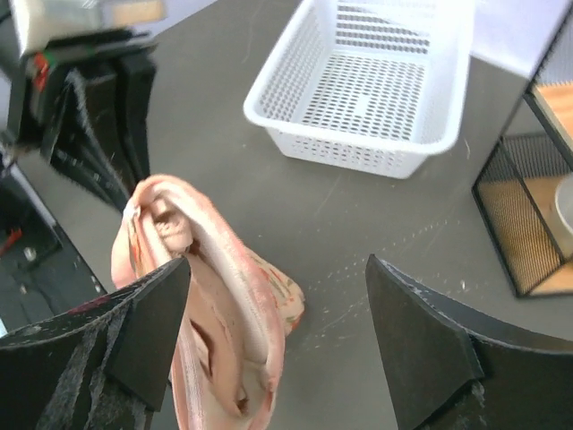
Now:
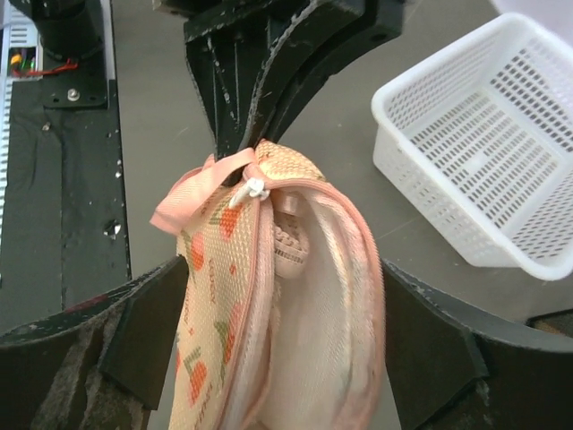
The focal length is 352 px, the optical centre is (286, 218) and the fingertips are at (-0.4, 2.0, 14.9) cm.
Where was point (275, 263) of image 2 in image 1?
[164, 244]
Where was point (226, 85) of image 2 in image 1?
[91, 169]
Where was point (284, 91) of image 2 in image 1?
[123, 147]
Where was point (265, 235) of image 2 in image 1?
[151, 233]
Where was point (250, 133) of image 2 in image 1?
[125, 187]
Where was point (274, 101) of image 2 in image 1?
[122, 157]
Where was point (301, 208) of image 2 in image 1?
[168, 204]
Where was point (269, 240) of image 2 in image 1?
[154, 234]
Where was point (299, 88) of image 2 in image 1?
[130, 139]
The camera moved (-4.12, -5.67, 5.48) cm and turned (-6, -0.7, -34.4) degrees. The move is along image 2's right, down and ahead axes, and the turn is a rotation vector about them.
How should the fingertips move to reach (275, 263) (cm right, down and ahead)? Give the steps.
Match in image 1: (164, 244)
Lens distortion: small
With the camera's turn undone = (164, 244) rotated by (6, 0.7, 34.4) degrees = (185, 137)
Disparity in y = 137 - 263 = -126 px
Pixels from centre = 137 - 218 = -81 px
Depth = (focal length * move down - pixels from centre * move ahead) / disparity = (352 * (-5.67) - (-81) * 5.48) / (-126) = (-1995.84 - (-443.88)) / (-126) = -1551.96 / (-126) = 12.3 cm
Right of the camera = (x - centre x) * depth / focal length = (275 - 286) * 12.3 / 352 = -0.4 cm
Down from the camera = (y - centre y) * depth / focal length = (263 - 218) * 12.3 / 352 = 1.6 cm
Offset = (right, down, depth) - fingertips = (-0.4, 1.6, 12.3) - (-0.4, 2.0, 14.9) = (0.0, -0.4, -2.6) cm
If I closed now, would that point be between the fingertips? no
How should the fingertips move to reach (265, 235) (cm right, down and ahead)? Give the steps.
Match in image 1: (151, 233)
Lens distortion: small
With the camera's turn undone = (151, 233) rotated by (6, 0.7, 34.4) degrees = (180, 120)
Disparity in y = 120 - 235 = -115 px
Pixels from centre = 120 - 218 = -98 px
Depth = (focal length * move down - pixels from centre * move ahead) / disparity = (352 * (-5.67) - (-98) * 5.48) / (-115) = (-1995.84 - (-537.04)) / (-115) = -1458.8 / (-115) = 12.7 cm
Right of the camera = (x - centre x) * depth / focal length = (265 - 286) * 12.7 / 352 = -0.8 cm
Down from the camera = (y - centre y) * depth / focal length = (235 - 218) * 12.7 / 352 = 0.6 cm
Offset = (right, down, depth) - fingertips = (-0.8, 0.6, 12.7) - (-0.4, 2.0, 14.9) = (-0.4, -1.4, -2.2) cm
If I closed now, would that point be between the fingertips? no
